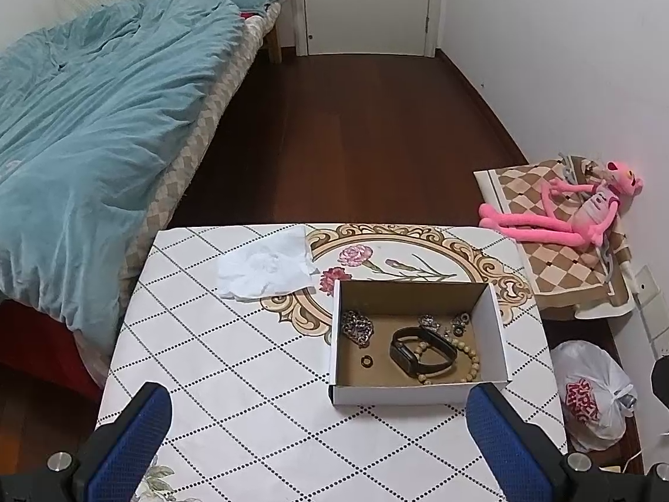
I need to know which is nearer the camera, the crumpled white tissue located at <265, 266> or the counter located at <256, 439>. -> counter
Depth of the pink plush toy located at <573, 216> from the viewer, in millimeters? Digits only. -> 794
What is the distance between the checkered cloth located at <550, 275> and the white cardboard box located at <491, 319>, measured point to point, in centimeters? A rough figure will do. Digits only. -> 52
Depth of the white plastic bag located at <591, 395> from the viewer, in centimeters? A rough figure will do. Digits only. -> 58
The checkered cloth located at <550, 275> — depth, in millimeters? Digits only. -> 735
